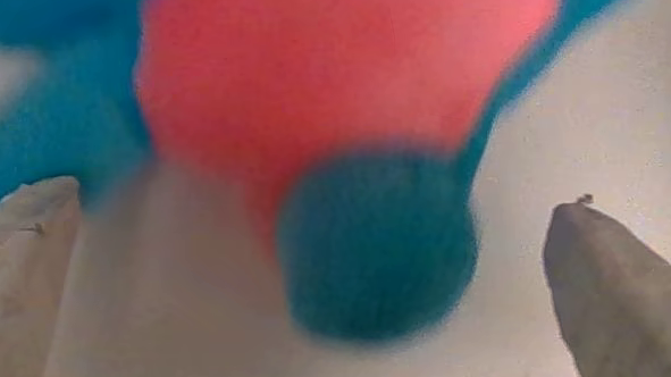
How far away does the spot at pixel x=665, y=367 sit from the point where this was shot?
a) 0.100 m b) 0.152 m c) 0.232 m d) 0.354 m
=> a) 0.100 m
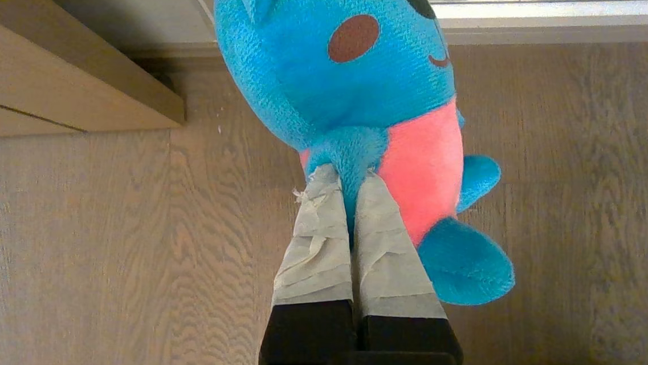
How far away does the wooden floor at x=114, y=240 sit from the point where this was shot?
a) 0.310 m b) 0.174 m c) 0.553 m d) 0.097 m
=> c) 0.553 m
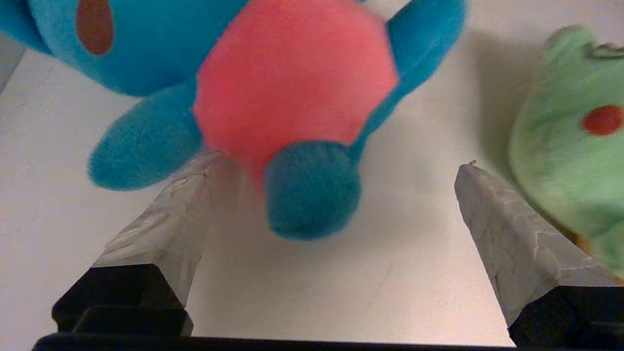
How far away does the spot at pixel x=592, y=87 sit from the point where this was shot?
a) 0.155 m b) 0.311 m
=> a) 0.155 m
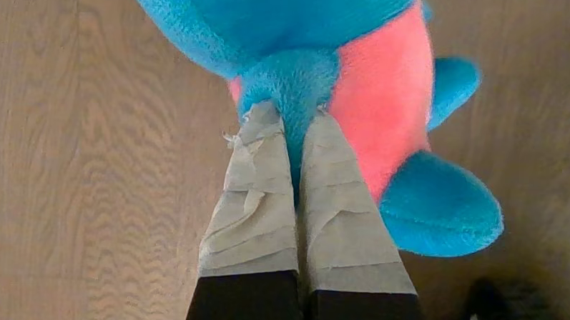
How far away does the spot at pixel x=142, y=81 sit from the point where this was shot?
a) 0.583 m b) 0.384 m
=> a) 0.583 m
